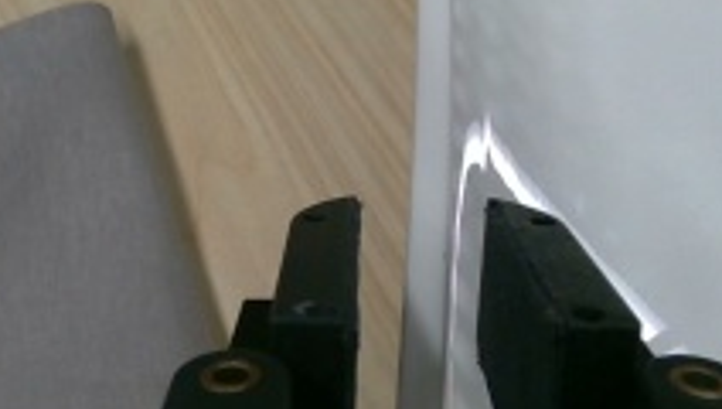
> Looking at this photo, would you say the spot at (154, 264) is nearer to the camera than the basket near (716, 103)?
Yes.
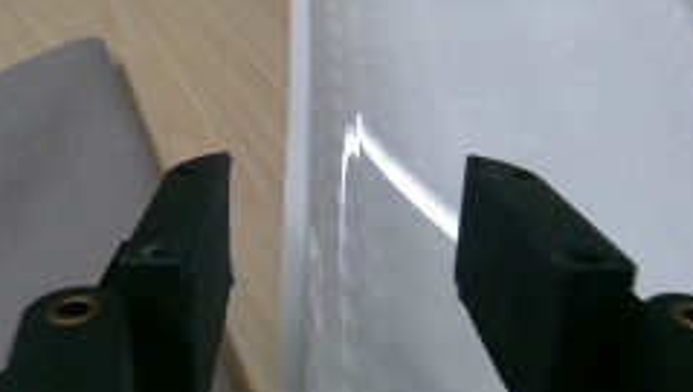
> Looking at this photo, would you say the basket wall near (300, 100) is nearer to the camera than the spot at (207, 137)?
Yes.
